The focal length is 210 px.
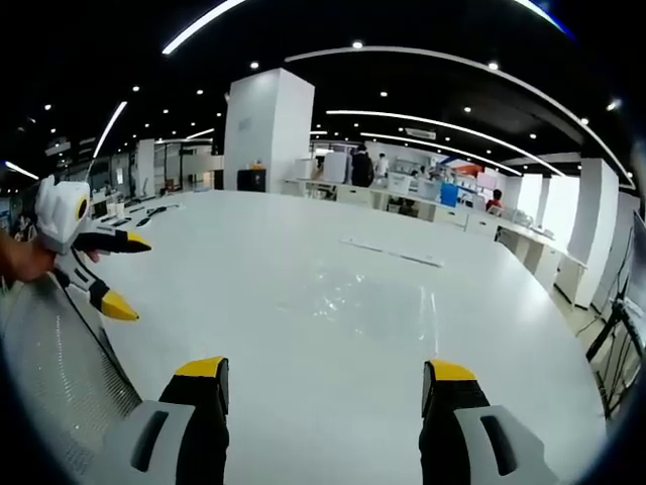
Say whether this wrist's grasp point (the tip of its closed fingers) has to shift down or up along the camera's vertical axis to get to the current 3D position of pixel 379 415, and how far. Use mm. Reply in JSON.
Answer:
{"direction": "down", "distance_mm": 104}

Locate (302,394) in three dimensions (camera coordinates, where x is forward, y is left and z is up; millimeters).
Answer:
(190, 23, -142)

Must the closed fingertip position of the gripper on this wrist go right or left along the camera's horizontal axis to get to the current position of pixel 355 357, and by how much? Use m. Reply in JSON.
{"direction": "right", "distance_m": 0.029}

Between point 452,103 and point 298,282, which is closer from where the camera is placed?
point 298,282

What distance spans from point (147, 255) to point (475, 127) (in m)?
5.741

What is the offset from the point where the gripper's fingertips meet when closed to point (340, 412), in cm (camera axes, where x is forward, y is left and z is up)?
(4.5, -0.5, -9.8)

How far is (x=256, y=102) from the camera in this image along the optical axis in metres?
2.027

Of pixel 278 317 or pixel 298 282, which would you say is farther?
pixel 298 282

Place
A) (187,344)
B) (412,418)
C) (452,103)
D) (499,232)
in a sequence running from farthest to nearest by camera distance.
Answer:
(452,103), (499,232), (187,344), (412,418)

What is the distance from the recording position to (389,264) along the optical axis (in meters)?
0.516

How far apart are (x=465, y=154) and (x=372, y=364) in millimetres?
6854

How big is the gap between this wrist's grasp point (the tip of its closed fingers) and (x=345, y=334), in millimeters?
164

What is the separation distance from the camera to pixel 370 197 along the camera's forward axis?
7.530ft

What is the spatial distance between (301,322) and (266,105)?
267.5 centimetres

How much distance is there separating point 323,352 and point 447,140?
6640mm

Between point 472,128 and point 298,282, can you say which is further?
point 472,128

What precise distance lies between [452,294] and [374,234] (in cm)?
37.5

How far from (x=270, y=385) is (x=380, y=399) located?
0.393ft

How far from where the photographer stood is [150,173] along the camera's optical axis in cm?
403.8

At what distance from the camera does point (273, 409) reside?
0.168m

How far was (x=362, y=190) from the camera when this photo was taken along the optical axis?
222.9cm

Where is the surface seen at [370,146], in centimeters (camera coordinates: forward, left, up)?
(537.7, -134.4, 324.3)

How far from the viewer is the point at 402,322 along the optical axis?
0.312 metres

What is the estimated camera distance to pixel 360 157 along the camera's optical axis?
2253 mm

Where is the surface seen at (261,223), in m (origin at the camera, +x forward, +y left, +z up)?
(0.732, 0.222, 0.127)

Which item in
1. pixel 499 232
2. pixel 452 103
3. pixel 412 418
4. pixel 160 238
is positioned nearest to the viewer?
pixel 412 418

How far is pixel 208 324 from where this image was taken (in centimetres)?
26.3
